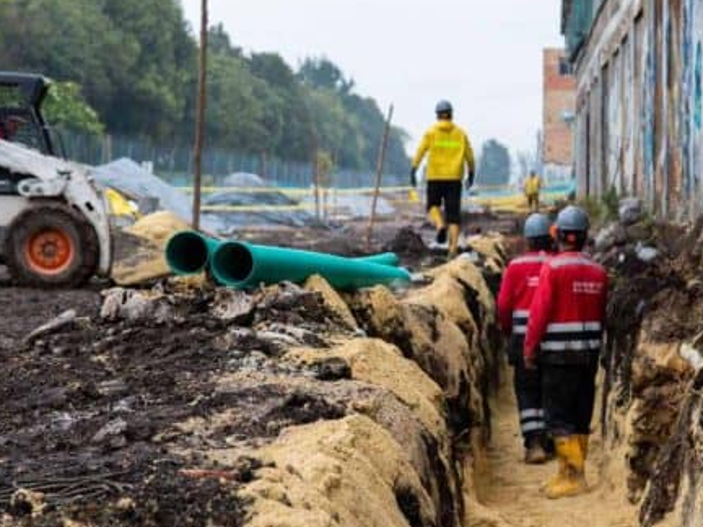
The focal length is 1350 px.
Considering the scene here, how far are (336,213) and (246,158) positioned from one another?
81.2ft

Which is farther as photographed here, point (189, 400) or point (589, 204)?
point (589, 204)

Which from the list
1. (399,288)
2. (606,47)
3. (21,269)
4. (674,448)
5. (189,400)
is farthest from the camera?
(606,47)

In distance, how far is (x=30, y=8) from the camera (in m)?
53.1

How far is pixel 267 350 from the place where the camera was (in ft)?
21.5

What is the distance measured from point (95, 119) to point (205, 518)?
47.5 m

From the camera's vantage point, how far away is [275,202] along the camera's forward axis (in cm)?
4156

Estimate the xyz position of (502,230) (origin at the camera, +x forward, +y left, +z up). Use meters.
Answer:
(26.08, -2.92, 0.65)

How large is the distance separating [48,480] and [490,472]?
20.0ft

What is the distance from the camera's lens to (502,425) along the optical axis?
11932mm

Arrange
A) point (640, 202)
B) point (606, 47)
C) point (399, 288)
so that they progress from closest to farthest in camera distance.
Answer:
point (399, 288) < point (640, 202) < point (606, 47)

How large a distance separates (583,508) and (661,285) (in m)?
2.19

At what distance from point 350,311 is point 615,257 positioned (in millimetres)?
6572

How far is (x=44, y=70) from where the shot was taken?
2158 inches

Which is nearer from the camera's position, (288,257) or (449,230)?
(288,257)

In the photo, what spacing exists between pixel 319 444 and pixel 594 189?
2607 centimetres

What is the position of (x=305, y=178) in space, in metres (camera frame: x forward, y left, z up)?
(77.15, 2.65, 4.89)

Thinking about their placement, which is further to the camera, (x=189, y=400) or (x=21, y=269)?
(x=21, y=269)

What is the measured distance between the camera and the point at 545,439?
31.9 feet

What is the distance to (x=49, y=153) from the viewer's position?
14975 millimetres

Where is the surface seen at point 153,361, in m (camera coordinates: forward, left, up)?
(6.62, 0.97, -0.48)

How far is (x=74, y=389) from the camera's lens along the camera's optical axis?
598 cm

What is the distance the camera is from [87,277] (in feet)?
48.2
